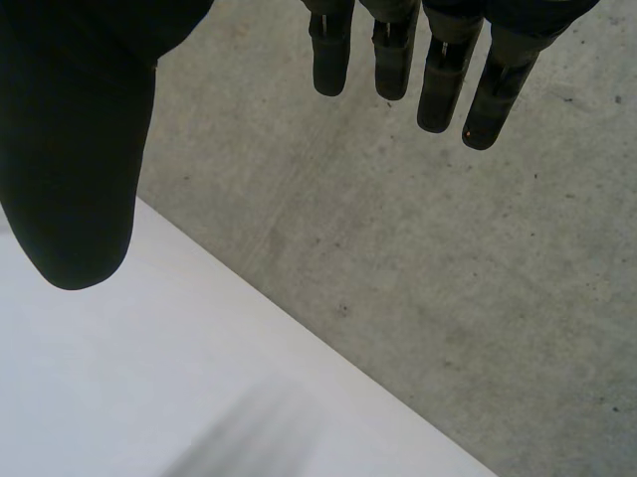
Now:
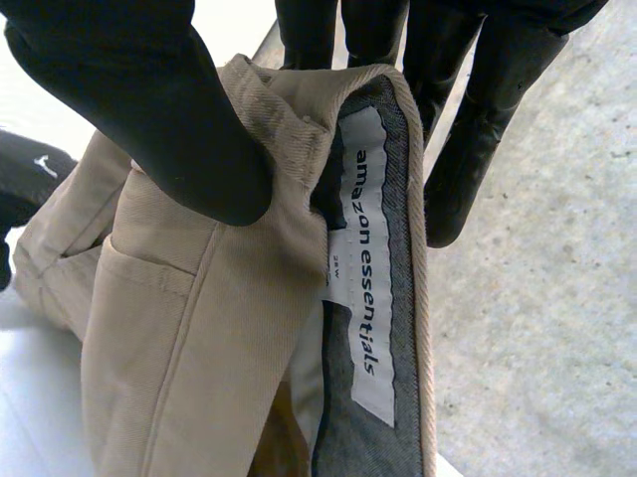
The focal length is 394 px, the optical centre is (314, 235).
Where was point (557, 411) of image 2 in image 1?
[434, 303]
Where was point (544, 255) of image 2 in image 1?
[424, 162]
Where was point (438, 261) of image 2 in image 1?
[329, 174]
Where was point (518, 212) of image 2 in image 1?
[401, 120]
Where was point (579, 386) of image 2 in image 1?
[452, 279]
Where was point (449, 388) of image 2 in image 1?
[343, 292]
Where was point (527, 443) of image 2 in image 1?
[408, 333]
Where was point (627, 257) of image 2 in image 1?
[494, 158]
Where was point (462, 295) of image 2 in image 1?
[351, 205]
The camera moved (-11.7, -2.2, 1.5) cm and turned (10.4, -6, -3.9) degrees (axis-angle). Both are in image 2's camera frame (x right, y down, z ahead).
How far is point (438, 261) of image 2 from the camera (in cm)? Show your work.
Same point in image 1: (329, 174)
Lens distortion: small
With the camera's turn undone = (329, 174) rotated by (-10.4, 6, 3.9) degrees = (372, 248)
Parallax in x = 372 - 438 = -66 px
Pixels from centre = 372 - 314 = 58 px
Depth = (focal length * move right - pixels from centre * move ahead) / parallax = (394 * (-11.7) - 58 * 1.5) / (-66) = (-4609.8 - 87) / (-66) = -4696.8 / (-66) = 71.2 cm
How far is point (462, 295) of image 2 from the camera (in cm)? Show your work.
Same point in image 1: (351, 205)
Lens distortion: small
With the camera's turn undone = (351, 205) rotated by (-10.4, 6, 3.9) degrees = (393, 281)
Parallax in x = 393 - 462 = -69 px
Pixels from centre = 393 - 314 = 79 px
Depth = (focal length * move right - pixels from centre * move ahead) / parallax = (394 * (-11.7) - 79 * 1.5) / (-69) = (-4609.8 - 118.5) / (-69) = -4728.3 / (-69) = 68.5 cm
